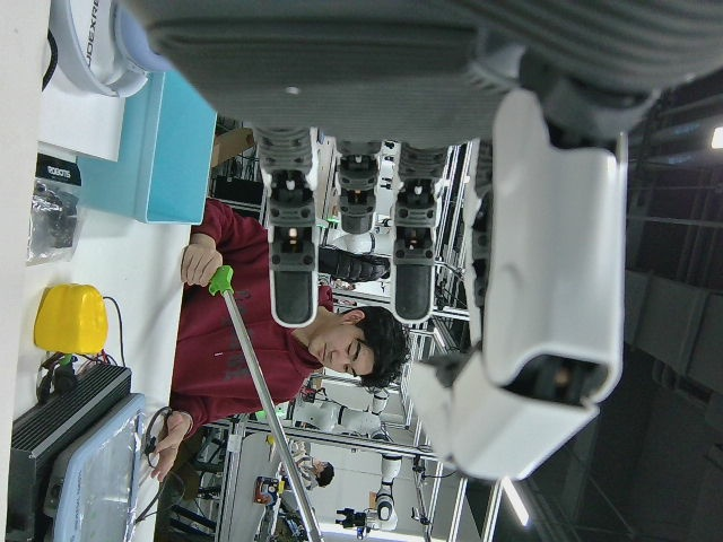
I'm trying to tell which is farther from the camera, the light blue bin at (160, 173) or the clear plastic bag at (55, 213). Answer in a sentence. The light blue bin, it's more distant.
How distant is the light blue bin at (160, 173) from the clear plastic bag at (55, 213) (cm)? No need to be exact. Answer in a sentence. The distance is about 25 cm.
